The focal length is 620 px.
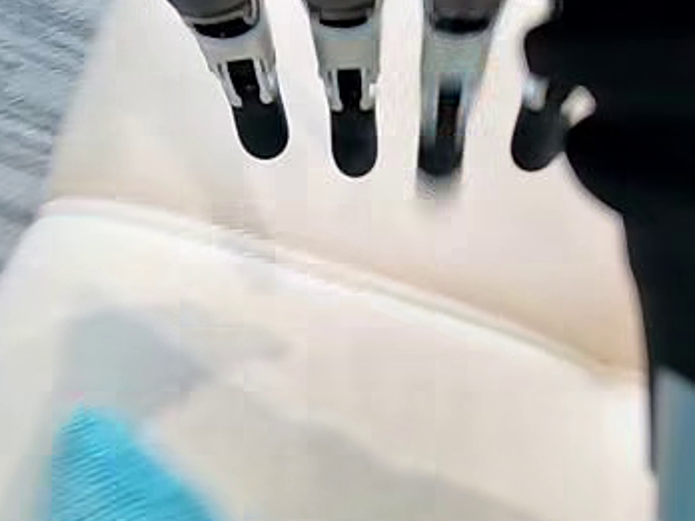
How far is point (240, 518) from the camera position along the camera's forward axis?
24.2cm

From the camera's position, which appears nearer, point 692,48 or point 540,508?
point 692,48

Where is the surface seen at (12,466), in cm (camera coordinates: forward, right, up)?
(24.2, -11.5, -7.2)

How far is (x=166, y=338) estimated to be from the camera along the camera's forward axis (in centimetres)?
25.0

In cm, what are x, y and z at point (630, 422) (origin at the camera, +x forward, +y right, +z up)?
(30.2, 14.5, -8.3)

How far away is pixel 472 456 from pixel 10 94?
0.55 metres

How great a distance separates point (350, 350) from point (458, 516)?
0.09 meters

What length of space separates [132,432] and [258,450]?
4.5 centimetres

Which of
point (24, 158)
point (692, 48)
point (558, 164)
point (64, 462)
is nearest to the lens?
point (692, 48)

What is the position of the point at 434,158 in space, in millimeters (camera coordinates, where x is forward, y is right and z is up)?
(168, 24, 28)

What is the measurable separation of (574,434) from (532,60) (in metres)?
0.26

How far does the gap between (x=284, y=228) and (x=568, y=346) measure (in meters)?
0.15

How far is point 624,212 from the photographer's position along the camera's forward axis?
62mm

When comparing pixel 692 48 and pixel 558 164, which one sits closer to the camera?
pixel 692 48

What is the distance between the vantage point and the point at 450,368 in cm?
26.9

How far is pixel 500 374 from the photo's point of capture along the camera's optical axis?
10.90 inches

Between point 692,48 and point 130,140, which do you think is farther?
point 130,140

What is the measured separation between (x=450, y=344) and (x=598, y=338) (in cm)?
8.5

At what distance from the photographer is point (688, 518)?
2.84 inches

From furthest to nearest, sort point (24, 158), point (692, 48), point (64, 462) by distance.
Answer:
point (24, 158) → point (64, 462) → point (692, 48)

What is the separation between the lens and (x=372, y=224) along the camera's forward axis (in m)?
0.27

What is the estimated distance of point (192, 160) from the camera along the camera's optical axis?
26.2 cm

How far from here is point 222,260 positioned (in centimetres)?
25.3
